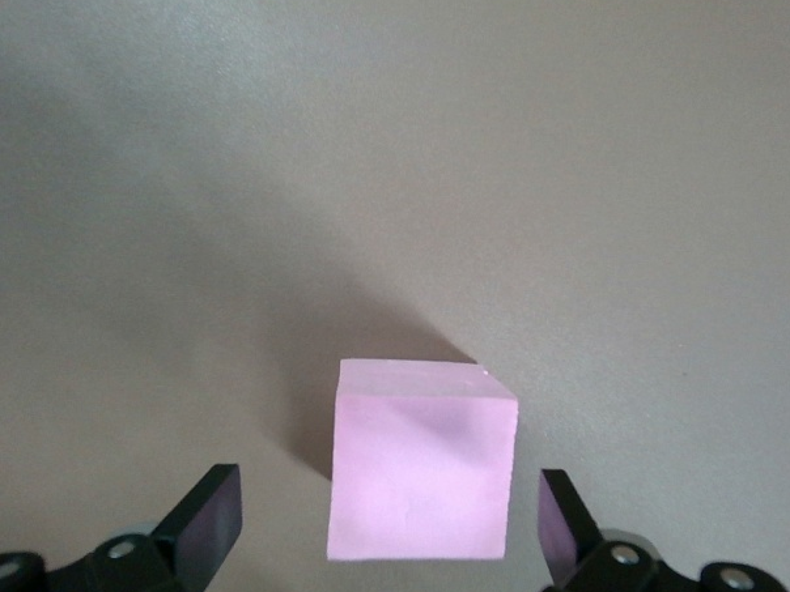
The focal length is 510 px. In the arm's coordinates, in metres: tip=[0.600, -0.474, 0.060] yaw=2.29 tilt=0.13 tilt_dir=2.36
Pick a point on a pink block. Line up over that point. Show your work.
Pink block: pixel (425, 430)
Where the gripper would land: (390, 489)
Gap right in the picture ~ 0.012 m
Gap up in the picture ~ 0.020 m
Picture right, in the arm's axes = (cos(yaw), sin(yaw)) = (cos(2.29), sin(2.29)) = (-0.659, 0.752)
Picture up, in the arm's axes = (-sin(yaw), cos(yaw)) = (-0.752, -0.659)
Move = gap right * picture right + gap up * picture up = 0.012 * (-0.659, 0.752) + 0.020 * (-0.752, -0.659) = (-0.023, -0.004) m
Goal = tip + move = (0.600, -0.474) + (-0.023, -0.004) = (0.577, -0.478) m
Distance to move = sqrt((-0.023)**2 + (-0.004)**2) = 0.023 m
Already lined up (within 0.02 m)? 0.023 >= 0.02, so no
